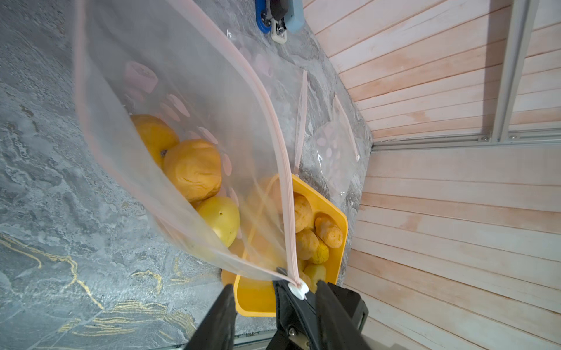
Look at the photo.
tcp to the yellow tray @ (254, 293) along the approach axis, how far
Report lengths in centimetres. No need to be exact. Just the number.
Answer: 18
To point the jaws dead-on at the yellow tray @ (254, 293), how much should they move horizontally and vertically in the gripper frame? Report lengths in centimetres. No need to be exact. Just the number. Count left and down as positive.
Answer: (+4, +27)
